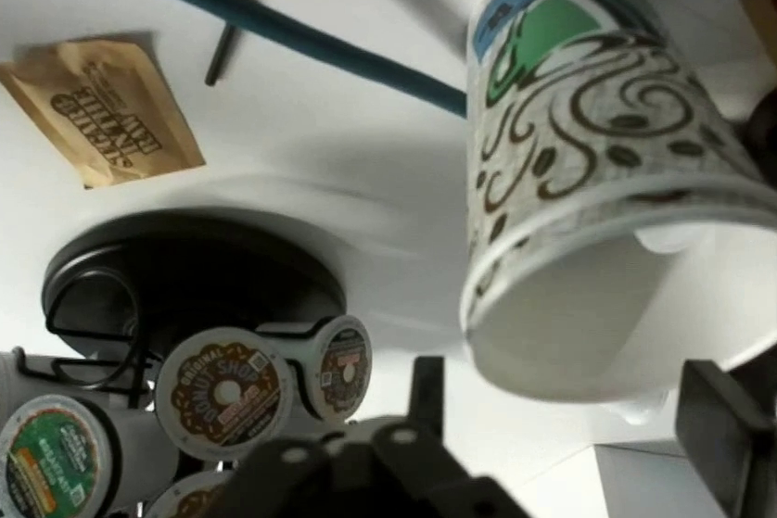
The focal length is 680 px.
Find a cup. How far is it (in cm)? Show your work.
Position in the image: (84, 463)
Edges: (48, 394), (106, 515)
Size in pixels = sqrt((106 - 48)**2 + (515 - 394)**2) = 134 px
Actual size ~ 4.7 cm
Distance from the camera = focal length * actual size / size in pixels = 680 * 4.7 / 134 = 23.9 cm
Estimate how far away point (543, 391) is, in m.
0.20
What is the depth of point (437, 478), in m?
0.11
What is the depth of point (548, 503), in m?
0.64
